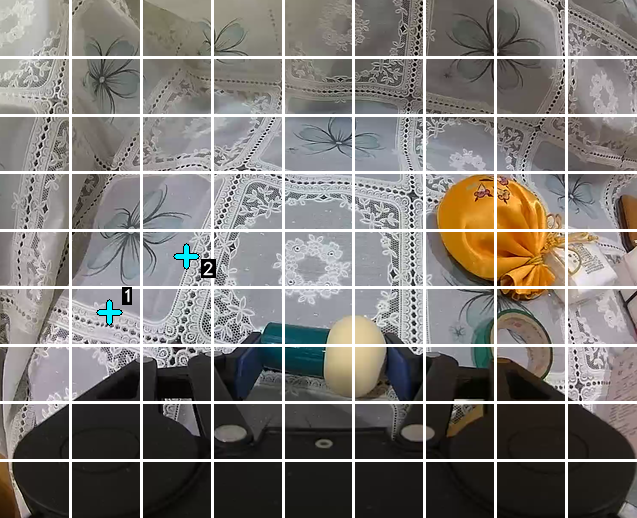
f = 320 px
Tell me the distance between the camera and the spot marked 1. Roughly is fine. 152mm
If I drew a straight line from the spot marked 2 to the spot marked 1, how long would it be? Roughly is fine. 59mm
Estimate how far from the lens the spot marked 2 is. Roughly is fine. 178mm
